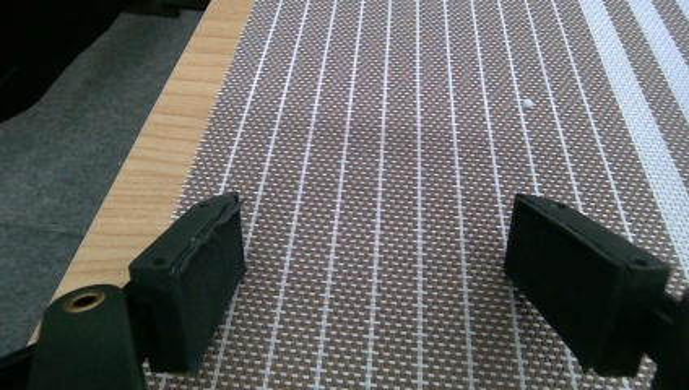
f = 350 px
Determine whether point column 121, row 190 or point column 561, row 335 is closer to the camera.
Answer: That would be point column 561, row 335.
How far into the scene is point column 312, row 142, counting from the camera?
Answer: Estimated at 12.4 cm.
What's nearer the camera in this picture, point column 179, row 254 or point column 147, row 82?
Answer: Point column 179, row 254 is in front.
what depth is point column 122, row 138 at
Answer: Close to 92.0 cm.
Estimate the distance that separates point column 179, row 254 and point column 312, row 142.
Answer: Best guess: 6.9 cm.
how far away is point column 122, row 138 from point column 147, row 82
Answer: It's about 21.2 cm.
